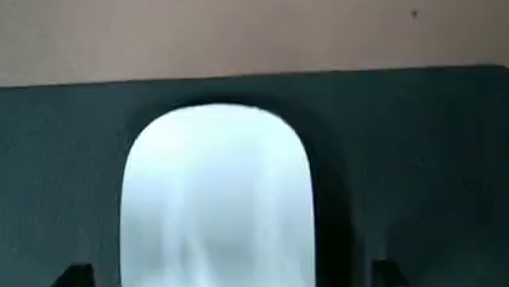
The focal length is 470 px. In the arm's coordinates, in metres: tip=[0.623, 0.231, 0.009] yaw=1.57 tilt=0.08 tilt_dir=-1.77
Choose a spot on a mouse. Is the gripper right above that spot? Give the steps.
Mouse: pixel (216, 221)
Going straight down, the gripper lands at: (237, 266)
Offset right in the image ≈ -0.004 m
Offset up in the image ≈ 0.021 m
Image right, in the arm's axes = (cos(yaw), sin(yaw)) = (cos(1.57), sin(1.57)) = (0.001, 1.000)
Image up, in the arm's axes = (-sin(yaw), cos(yaw)) = (-1.000, 0.001)
Move = offset right × image right + offset up × image up = -0.004 × (0.001, 1.000) + 0.021 × (-1.000, 0.001) = (-0.021, -0.004) m
Goal = tip + move = (0.623, 0.231) + (-0.021, -0.004) = (0.602, 0.227) m
Length of the move = √((-0.021)² + (-0.004)²) = 0.021 m
Lined up (within 0.02 m)? 0.021 ≥ 0.02, so no
